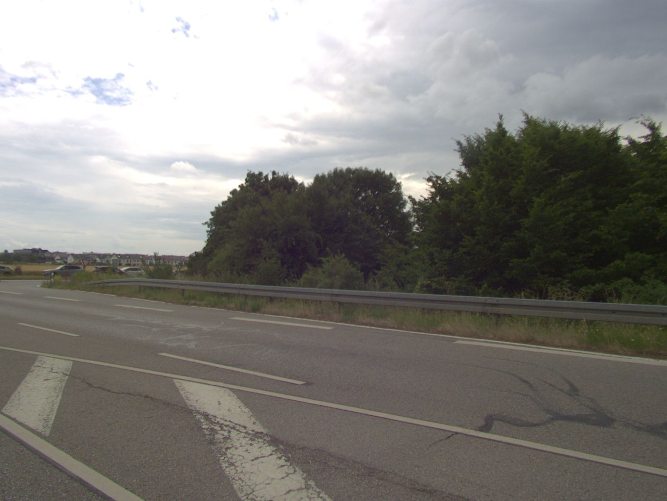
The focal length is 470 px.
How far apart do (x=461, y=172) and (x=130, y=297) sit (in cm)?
1479

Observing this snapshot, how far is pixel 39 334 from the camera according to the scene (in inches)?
356

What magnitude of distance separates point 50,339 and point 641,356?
10070mm

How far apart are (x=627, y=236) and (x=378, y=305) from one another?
8839 millimetres

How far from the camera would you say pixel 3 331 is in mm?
9461

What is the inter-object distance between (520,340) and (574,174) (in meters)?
8.30

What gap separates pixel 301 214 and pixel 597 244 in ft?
39.7

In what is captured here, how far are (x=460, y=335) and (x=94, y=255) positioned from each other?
40534 millimetres

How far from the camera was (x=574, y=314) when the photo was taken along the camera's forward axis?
875 cm

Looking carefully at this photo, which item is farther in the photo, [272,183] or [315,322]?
[272,183]

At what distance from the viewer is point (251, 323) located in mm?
11034

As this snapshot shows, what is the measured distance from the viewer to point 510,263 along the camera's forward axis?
51.4 feet

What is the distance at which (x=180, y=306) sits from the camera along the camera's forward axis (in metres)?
15.8

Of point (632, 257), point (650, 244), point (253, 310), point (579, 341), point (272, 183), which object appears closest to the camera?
point (579, 341)

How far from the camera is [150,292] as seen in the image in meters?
19.1

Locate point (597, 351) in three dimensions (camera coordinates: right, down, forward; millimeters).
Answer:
(4039, 1519, 7713)

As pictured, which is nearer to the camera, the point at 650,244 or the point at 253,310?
the point at 253,310

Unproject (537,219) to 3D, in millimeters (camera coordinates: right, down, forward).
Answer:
(5784, -876, 14191)

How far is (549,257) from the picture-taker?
14527 millimetres

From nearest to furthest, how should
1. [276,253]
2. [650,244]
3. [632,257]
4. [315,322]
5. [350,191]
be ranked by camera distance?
1. [315,322]
2. [632,257]
3. [650,244]
4. [276,253]
5. [350,191]

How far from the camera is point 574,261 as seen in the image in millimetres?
14966

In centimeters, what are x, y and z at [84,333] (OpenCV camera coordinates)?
(-527, 171, 934)

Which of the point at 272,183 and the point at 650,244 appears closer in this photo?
the point at 650,244
